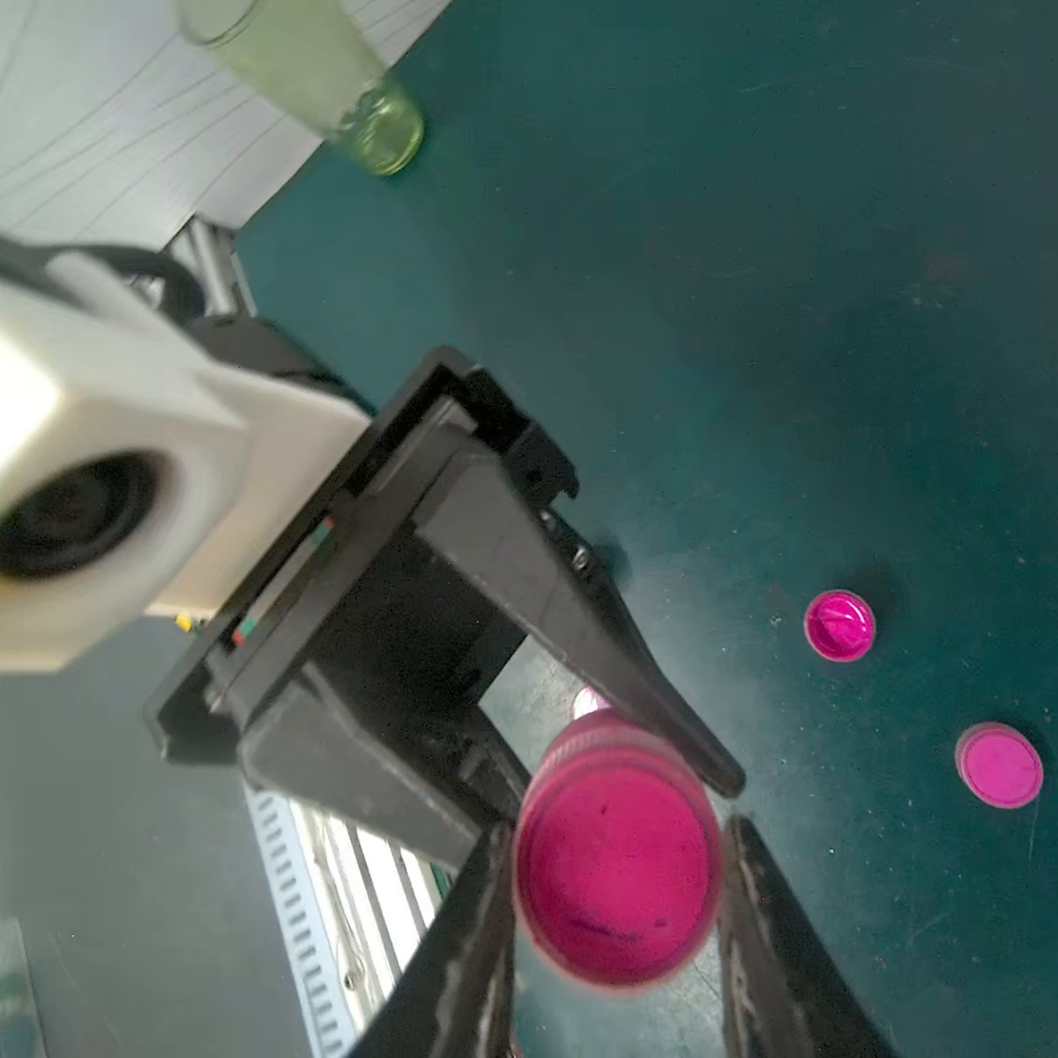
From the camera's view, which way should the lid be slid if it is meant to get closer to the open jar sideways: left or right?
Left.

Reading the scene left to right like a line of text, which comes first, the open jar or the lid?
The open jar.

